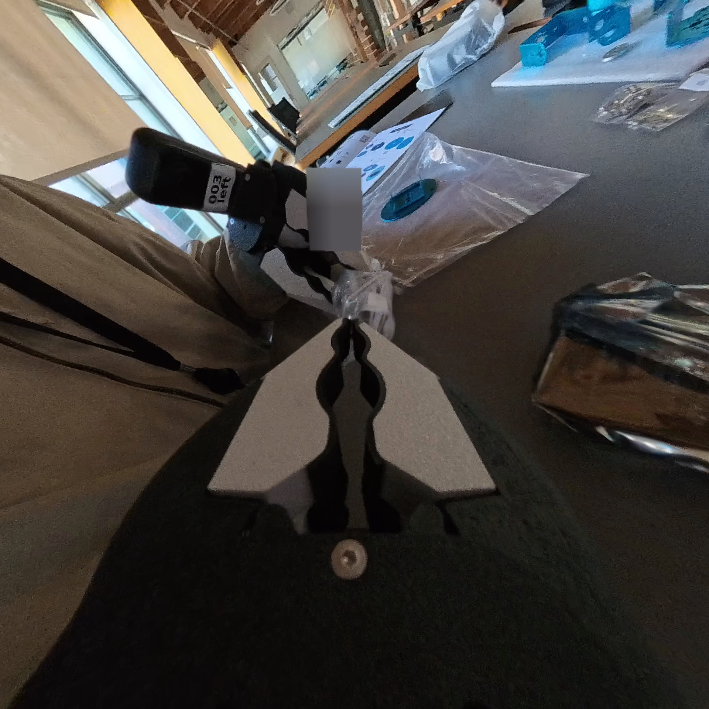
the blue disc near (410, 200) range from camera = 38.5 centimetres
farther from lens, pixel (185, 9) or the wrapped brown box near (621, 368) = pixel (185, 9)
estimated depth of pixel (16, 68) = 193.4 centimetres
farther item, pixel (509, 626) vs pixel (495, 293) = pixel (495, 293)
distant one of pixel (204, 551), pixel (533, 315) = pixel (533, 315)
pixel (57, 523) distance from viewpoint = 16.3 centimetres
